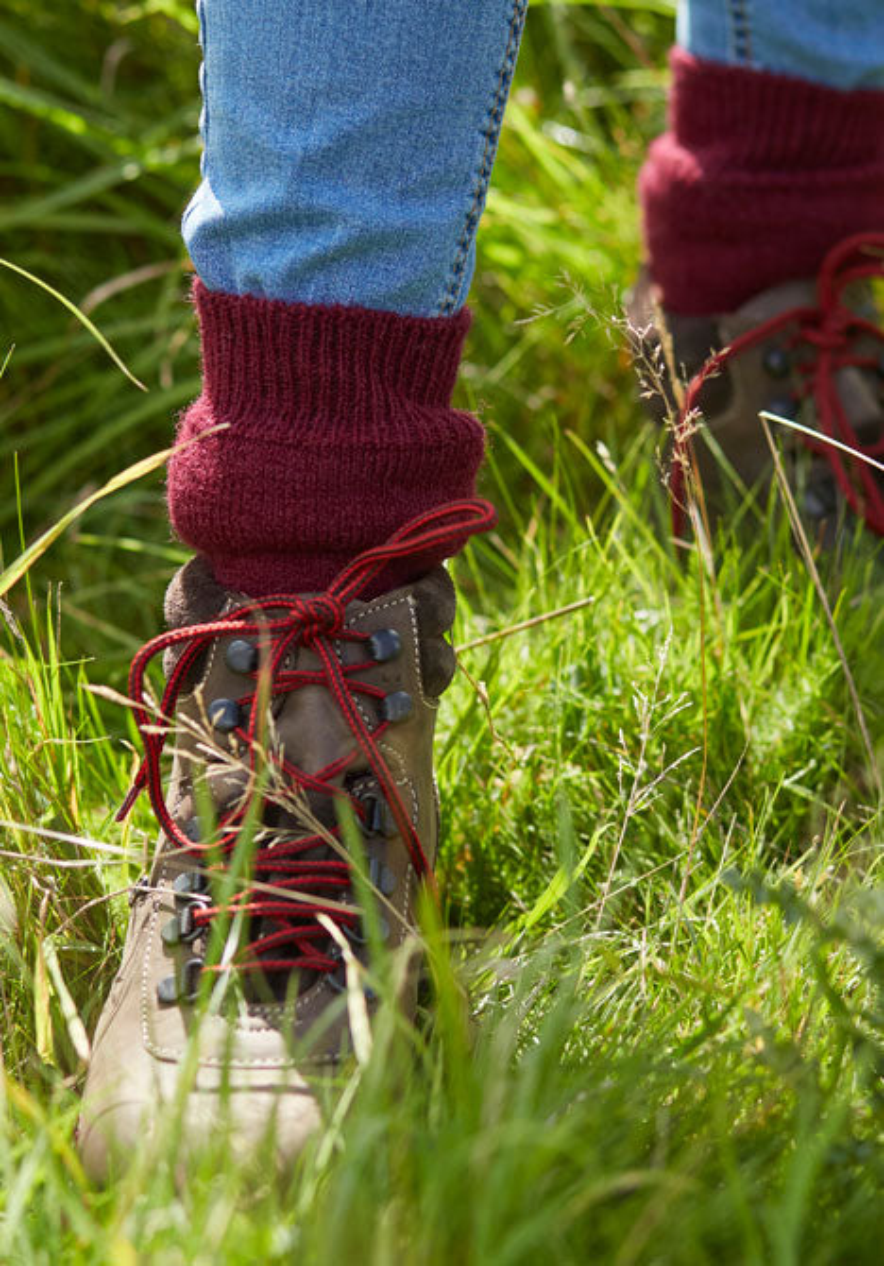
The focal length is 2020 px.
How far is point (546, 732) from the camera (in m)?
0.873
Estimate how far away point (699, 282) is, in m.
1.002
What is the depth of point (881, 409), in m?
0.986
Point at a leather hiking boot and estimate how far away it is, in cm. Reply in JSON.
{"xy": [276, 813], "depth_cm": 74.4}
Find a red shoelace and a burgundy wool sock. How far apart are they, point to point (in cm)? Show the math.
Red shoelace: at (344, 692), depth ~ 73.5 cm
Burgundy wool sock: at (316, 441), depth ~ 74.8 cm
Gap across the image ~ 9.3 cm
Depth gap = 74.8 - 73.5 = 1.3 cm
Straight-line distance = sqrt(gap across the image**2 + depth gap**2) = sqrt(9.3**2 + 1.3**2) = 9.4 cm
